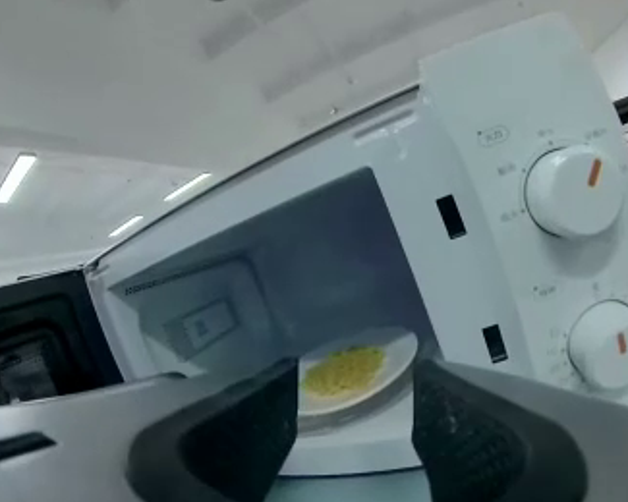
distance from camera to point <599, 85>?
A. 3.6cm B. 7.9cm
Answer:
B
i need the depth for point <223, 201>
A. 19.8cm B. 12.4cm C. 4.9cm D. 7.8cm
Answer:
A
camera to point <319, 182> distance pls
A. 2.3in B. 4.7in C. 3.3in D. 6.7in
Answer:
D
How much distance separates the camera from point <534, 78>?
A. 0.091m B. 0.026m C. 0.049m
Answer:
A
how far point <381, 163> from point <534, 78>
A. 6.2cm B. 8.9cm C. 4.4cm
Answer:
B
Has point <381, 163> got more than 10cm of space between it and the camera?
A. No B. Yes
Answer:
B
